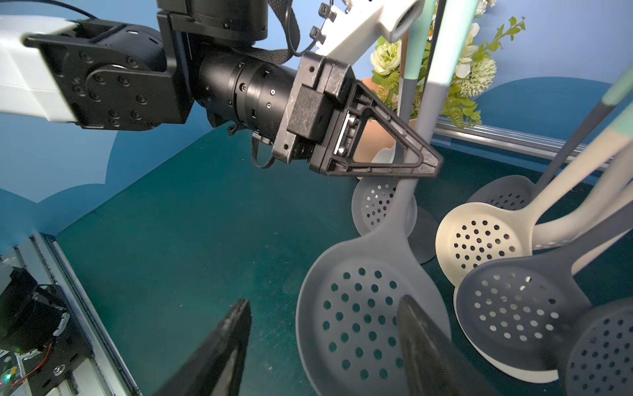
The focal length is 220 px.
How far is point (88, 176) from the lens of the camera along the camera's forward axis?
59.4cm

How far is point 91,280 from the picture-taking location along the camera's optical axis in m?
0.459

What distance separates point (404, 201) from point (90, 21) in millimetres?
269

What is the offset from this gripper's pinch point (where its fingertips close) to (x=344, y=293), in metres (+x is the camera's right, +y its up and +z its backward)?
(0.017, -0.015, -0.049)

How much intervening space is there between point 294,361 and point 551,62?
2.129 feet

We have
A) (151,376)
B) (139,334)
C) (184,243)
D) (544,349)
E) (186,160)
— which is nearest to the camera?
(544,349)

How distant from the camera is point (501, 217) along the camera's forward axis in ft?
0.852

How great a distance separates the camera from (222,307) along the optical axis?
0.390 m

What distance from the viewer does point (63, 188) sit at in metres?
0.564

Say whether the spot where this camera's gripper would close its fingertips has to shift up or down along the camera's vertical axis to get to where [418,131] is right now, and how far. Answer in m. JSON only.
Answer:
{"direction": "up", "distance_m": 0.088}

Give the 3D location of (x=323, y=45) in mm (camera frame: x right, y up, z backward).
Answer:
(5, 99, -169)

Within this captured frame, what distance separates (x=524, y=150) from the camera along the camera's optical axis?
0.470m

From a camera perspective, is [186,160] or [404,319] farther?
[186,160]

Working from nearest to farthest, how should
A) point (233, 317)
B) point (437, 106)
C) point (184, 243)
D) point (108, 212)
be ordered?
point (233, 317) → point (437, 106) → point (184, 243) → point (108, 212)

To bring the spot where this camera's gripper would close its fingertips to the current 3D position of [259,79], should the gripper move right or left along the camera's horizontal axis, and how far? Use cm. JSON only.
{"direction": "left", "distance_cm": 4.5}

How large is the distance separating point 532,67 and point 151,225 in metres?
0.875

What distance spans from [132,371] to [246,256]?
0.223m

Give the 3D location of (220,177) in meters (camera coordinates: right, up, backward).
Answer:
(-0.275, 0.022, -0.630)

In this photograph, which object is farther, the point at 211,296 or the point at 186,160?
the point at 186,160

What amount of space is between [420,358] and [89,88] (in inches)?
9.44

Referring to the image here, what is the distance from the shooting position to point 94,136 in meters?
0.581

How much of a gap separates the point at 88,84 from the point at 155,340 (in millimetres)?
390

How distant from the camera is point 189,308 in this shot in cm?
39.6

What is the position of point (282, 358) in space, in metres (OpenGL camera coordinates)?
(-0.052, -0.241, -0.330)

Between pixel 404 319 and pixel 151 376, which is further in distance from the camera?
pixel 151 376

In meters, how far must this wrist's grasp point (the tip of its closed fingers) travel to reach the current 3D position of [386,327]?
0.064

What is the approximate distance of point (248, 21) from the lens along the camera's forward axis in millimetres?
165
